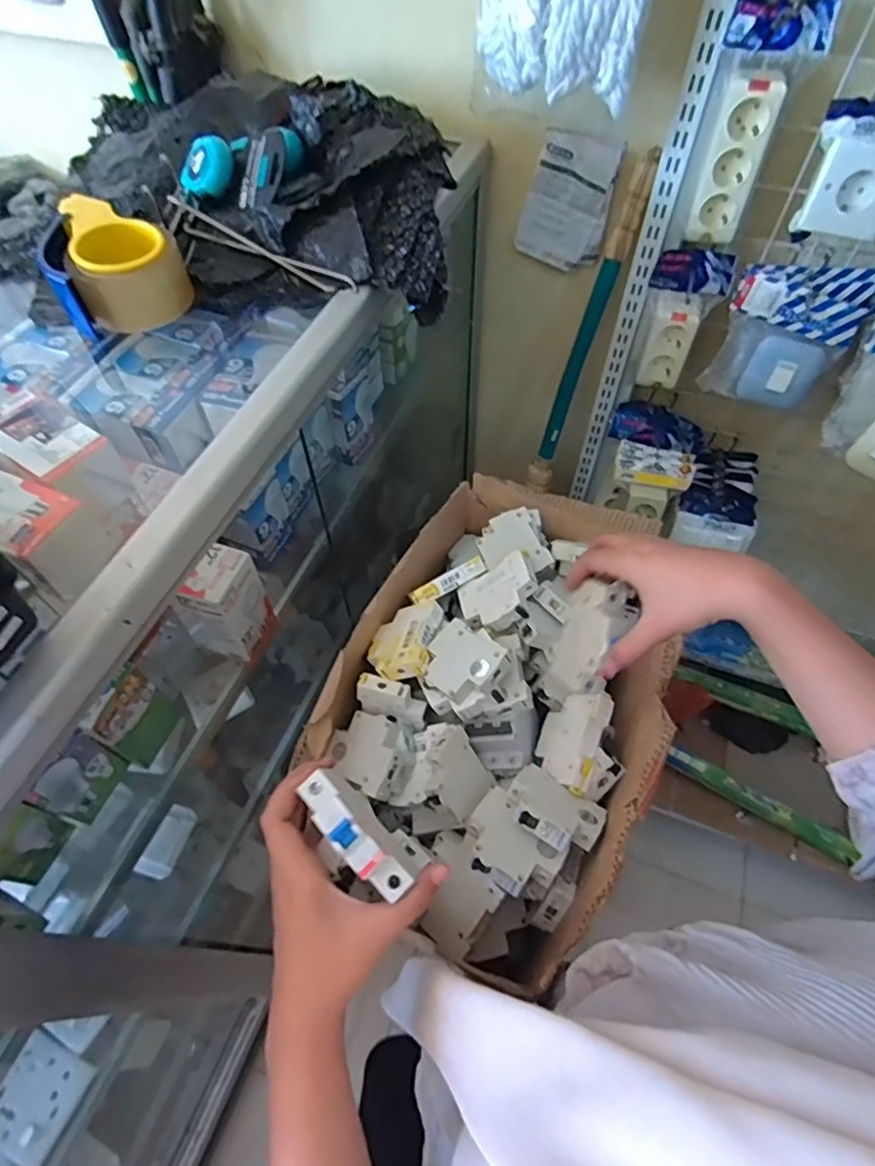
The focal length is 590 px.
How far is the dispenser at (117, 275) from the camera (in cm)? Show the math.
Edges: (42, 269), (187, 269)
Real size: about 13.8 cm
Size in pixels = 187 - 42 = 145 px
Depth = focal length * real size / size in pixels = 590 * 13.8 / 145 = 56.2 cm
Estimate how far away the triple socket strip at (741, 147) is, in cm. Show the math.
Edges: (761, 70), (700, 244)
Real size: about 20.5 cm
Size in pixels = sqrt((761 - 700)^2 + (244 - 70)^2) = 184 px
Depth = focal length * real size / size in pixels = 590 * 20.5 / 184 = 65.7 cm
